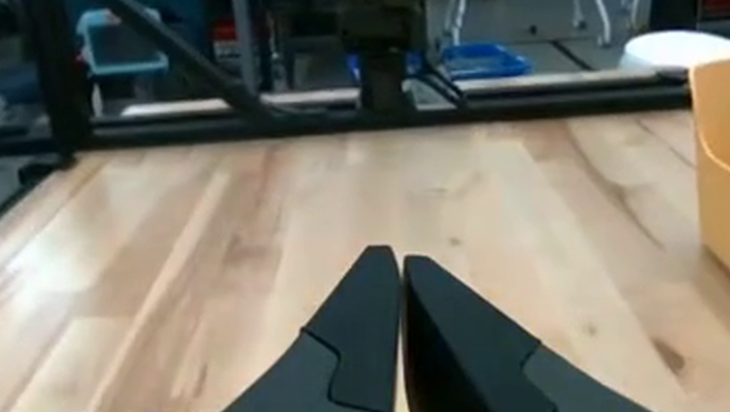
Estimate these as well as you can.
- depth to the spot at pixel <462, 321>: 82 millimetres
- depth to the spot at pixel <425, 396>: 90 millimetres
- depth to the spot at pixel <452, 169>: 613 millimetres
- depth to the spot at pixel <13, 271>: 495 millimetres
- depth to the spot at pixel <362, 59>: 711 millimetres
